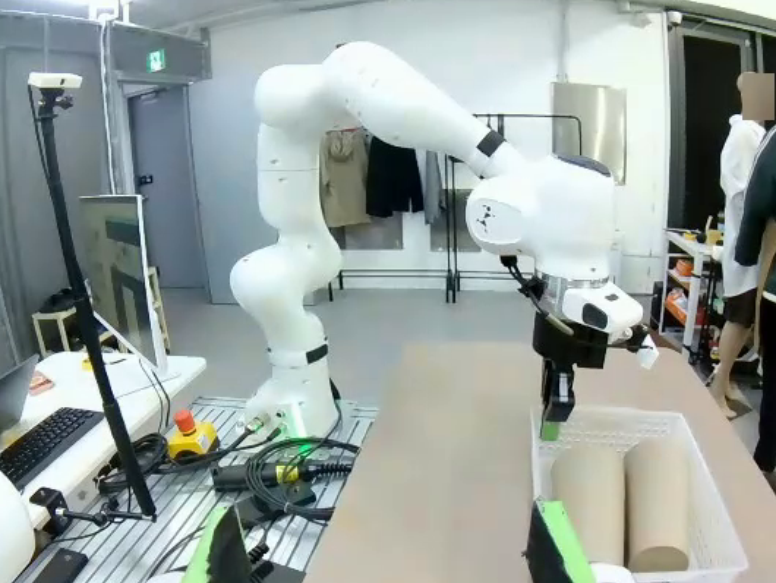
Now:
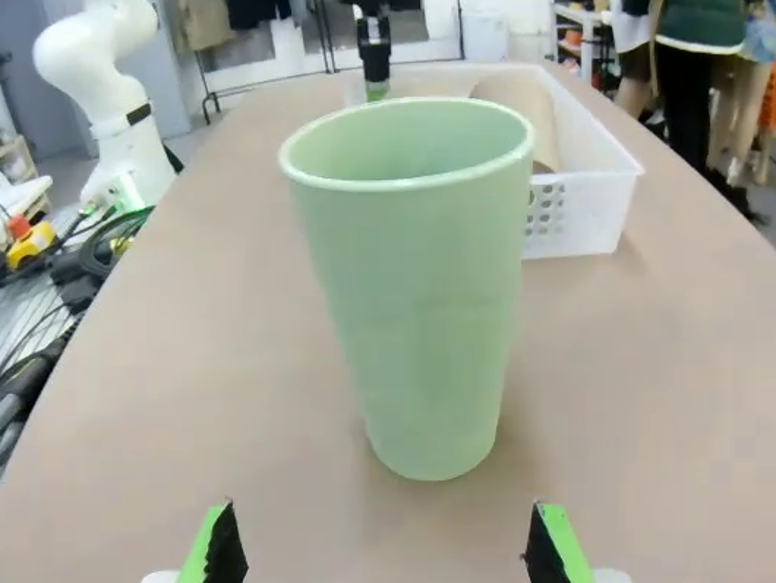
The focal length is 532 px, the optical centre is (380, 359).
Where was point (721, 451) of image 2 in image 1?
out of view
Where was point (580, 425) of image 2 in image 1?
out of view
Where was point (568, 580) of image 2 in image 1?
on the gripper
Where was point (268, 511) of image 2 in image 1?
out of view
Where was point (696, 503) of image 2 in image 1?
out of view
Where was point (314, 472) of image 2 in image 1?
out of view
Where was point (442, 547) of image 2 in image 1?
out of view
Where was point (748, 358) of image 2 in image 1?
out of view
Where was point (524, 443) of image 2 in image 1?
out of view
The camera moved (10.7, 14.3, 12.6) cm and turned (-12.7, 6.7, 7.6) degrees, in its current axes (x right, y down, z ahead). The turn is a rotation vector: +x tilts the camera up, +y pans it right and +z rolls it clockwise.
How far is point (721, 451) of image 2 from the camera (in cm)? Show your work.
Same point in image 1: out of view, so can't triangulate
Depth ≈ 24.0 cm
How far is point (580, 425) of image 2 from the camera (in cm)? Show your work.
Same point in image 1: out of view, so can't triangulate
Depth ≈ 26.8 cm
